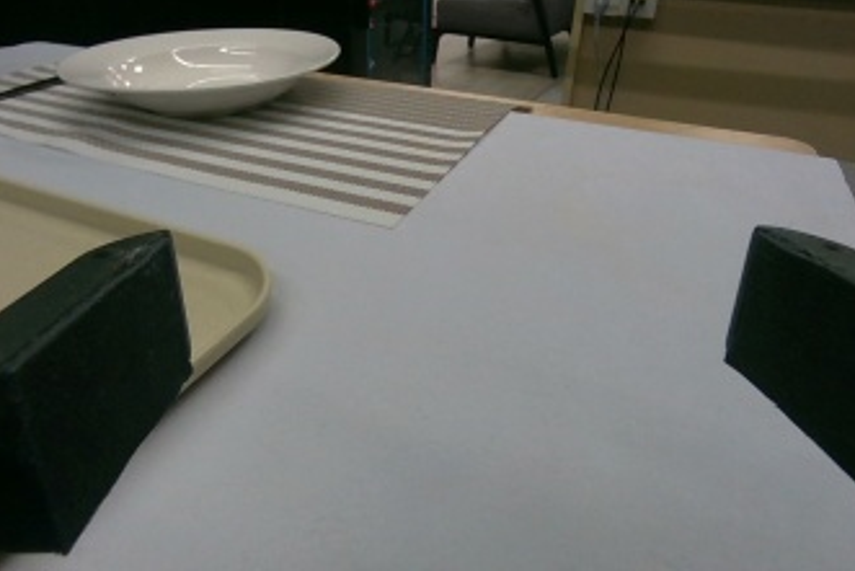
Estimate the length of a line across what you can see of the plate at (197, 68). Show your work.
Physical size ≈ 18.7 cm
Edge pixels: (66, 83), (334, 61)
Apparent size = √((334 − 66)² + (83 − 61)²) = 269 px
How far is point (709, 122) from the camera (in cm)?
139.7
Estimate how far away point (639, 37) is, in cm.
138.8
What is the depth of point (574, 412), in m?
0.180
